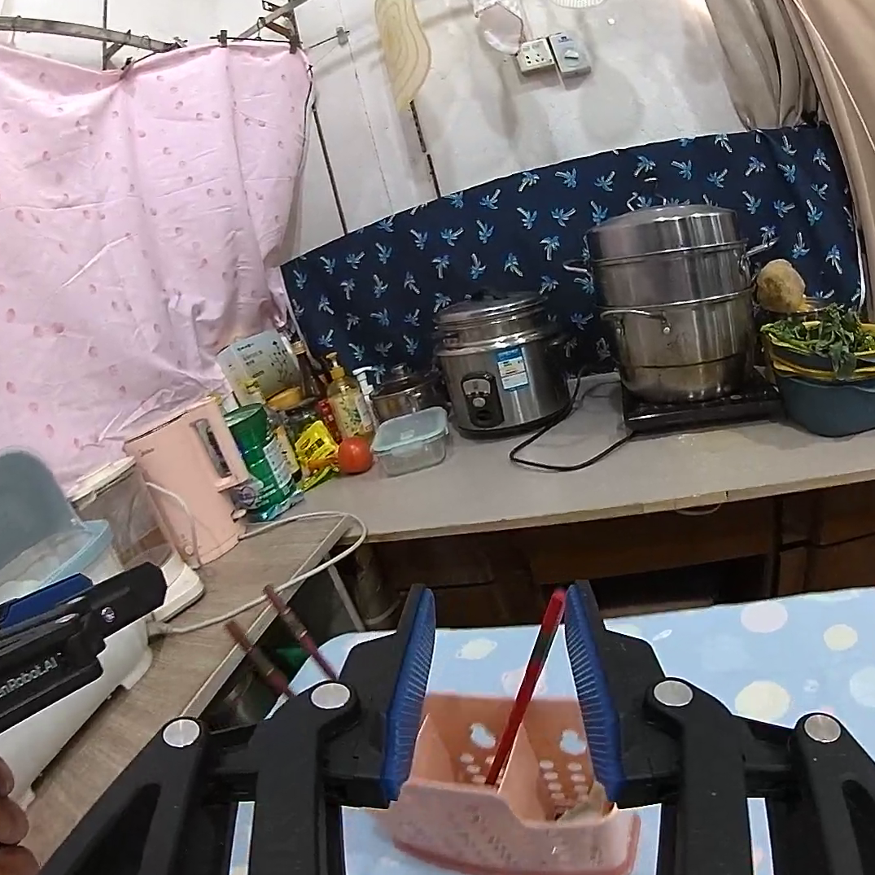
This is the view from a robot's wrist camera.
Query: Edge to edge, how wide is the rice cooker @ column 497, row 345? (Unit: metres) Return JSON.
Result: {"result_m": 0.236}
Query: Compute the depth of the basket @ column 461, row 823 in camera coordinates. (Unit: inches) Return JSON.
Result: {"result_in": 9.4}
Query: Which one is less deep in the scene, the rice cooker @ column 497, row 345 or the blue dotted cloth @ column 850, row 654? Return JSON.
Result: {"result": "blue dotted cloth"}
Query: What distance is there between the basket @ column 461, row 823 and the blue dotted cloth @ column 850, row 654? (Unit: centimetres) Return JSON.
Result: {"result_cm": 36.3}
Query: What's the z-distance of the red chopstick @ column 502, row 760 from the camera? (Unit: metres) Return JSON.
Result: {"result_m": 0.266}
